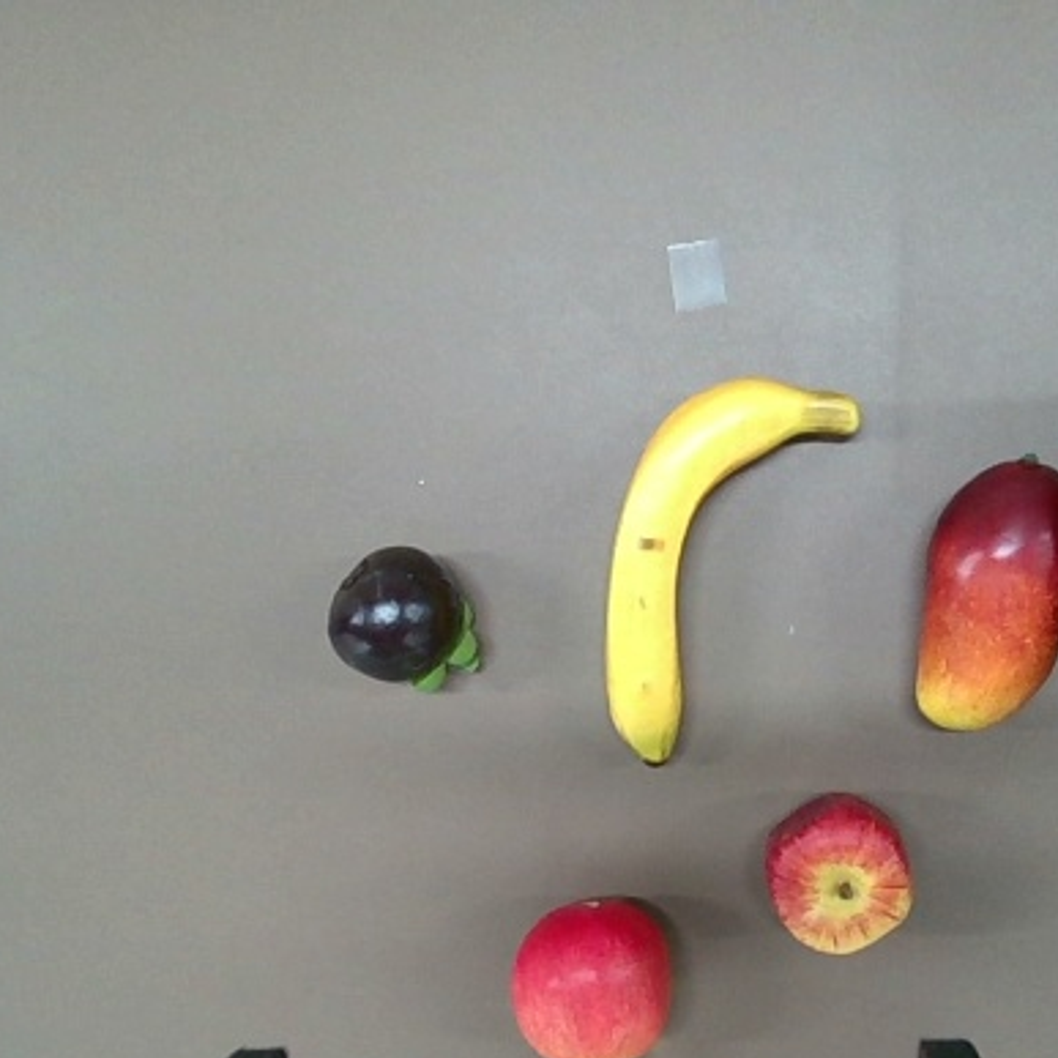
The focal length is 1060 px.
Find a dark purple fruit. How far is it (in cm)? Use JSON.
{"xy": [397, 616], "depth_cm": 46.7}
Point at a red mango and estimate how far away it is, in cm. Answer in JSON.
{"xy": [999, 594], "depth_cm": 44.0}
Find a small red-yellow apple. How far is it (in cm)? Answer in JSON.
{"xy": [840, 873], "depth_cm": 46.5}
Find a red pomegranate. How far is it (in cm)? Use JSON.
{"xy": [594, 985], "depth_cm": 47.6}
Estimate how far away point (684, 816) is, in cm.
52.6
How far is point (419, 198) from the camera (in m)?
0.489
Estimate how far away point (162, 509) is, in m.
0.523
